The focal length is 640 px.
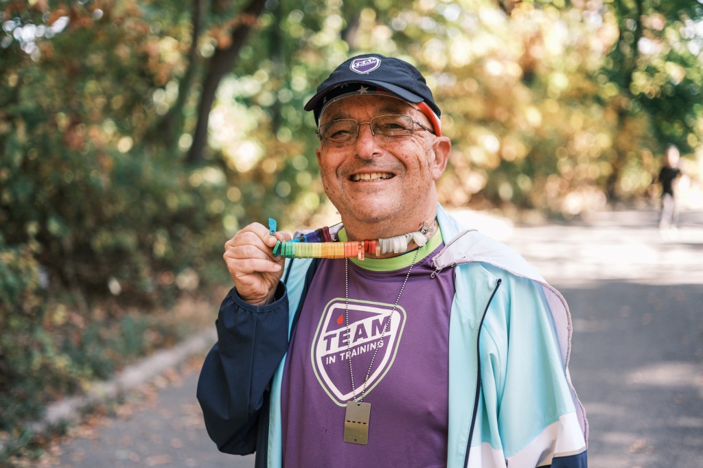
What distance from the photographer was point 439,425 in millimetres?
1685

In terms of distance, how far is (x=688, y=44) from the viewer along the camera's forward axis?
11.7ft

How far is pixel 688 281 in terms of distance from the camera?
372 inches

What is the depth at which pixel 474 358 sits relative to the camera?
1.67m

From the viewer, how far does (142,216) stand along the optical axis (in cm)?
830

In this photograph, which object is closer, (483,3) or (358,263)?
(358,263)

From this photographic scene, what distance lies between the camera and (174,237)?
9.02m

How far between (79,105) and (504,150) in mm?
14318

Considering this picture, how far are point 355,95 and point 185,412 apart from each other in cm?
450

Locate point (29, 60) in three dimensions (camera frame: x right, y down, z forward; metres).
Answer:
(-3.08, -1.67, 6.13)

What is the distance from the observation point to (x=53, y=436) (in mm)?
4746

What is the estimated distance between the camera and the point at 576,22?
6.01m

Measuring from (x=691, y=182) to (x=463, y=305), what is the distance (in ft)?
53.5

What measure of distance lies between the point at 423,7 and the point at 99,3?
1034 centimetres

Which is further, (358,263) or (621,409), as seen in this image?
(621,409)

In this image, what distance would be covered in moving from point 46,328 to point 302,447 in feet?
17.7

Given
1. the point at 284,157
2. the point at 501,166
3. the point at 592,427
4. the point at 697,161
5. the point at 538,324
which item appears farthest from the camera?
the point at 501,166

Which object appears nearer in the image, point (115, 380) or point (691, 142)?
point (691, 142)

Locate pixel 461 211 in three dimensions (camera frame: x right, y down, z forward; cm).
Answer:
(322, -65, 1867)

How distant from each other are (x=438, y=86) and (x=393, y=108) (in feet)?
52.5

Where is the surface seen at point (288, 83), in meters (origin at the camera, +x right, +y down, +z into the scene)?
(-1.19, -2.85, 12.09)

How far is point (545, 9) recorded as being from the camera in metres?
5.77

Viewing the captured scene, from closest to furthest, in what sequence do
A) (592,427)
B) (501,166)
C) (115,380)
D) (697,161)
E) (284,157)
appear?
(592,427) < (115,380) < (697,161) < (284,157) < (501,166)
